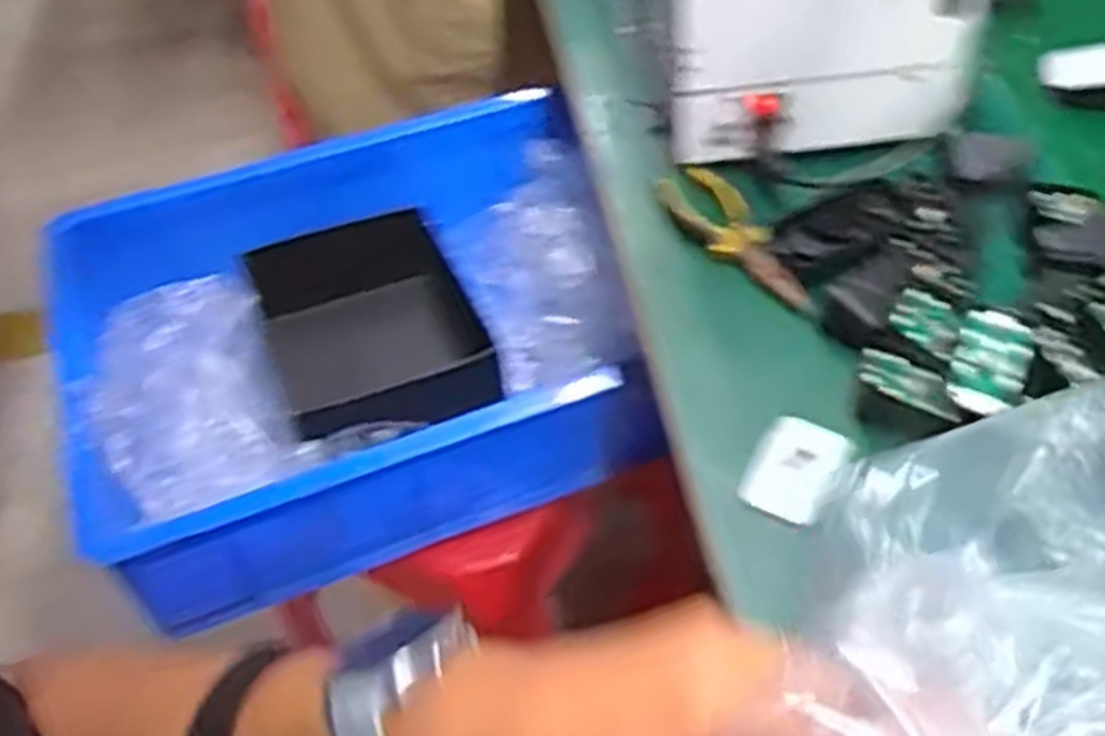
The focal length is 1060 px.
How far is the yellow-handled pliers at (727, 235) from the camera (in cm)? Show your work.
Edge pixels: (663, 178), (817, 314)
True span across the view ≈ 14.4 cm
Span in pixels = sqrt((817 - 663)^2 + (314 - 178)^2) = 205 px
Depth = focal length * true span / span in pixels = 1060 * 14.4 / 205 = 74.5 cm
